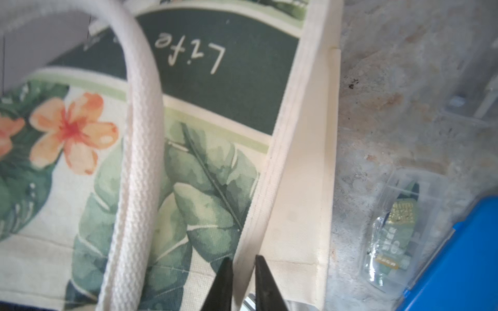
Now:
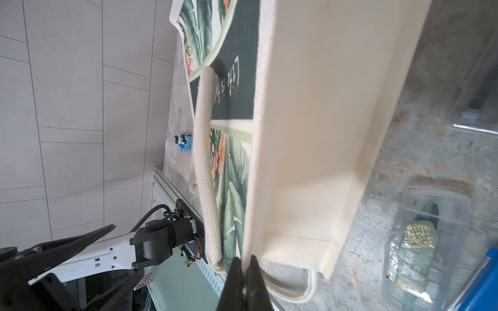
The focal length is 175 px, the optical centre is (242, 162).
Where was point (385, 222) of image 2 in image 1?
[367, 202]
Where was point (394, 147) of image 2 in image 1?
[385, 129]
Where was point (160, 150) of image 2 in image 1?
hidden
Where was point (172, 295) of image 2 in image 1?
hidden
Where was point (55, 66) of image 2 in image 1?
out of view
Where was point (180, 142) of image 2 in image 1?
hidden
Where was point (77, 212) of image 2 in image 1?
out of view
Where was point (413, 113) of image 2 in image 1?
[406, 97]
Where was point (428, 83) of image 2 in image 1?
[422, 69]
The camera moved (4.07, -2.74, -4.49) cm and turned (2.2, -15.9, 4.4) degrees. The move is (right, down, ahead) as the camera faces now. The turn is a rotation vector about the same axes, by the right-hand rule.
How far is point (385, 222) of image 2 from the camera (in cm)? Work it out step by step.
Same point in image 1: (367, 202)
Lens distortion: small
With the camera's turn undone = (367, 202) rotated by (-2.2, 15.9, -4.4) degrees = (468, 208)
Disparity in x = 468 - 385 = 83 px
Pixels from centre = 468 - 242 = 226 px
Depth = (focal length * move right - pixels from centre * move ahead) / disparity = (175 * 4.07 - 226 * (-4.49)) / 83 = (712.25 - (-1014.74)) / 83 = 1726.99 / 83 = 20.8 cm
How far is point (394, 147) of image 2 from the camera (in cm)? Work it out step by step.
Same point in image 1: (385, 129)
Lens distortion: small
With the camera's turn undone = (385, 129) rotated by (-2.2, 15.9, -4.4) degrees = (487, 109)
Disparity in x = 487 - 394 = 93 px
Pixels from centre = 487 - 242 = 245 px
Depth = (focal length * move right - pixels from centre * move ahead) / disparity = (175 * 4.07 - 245 * (-4.49)) / 93 = (712.25 - (-1100.05)) / 93 = 1812.3 / 93 = 19.5 cm
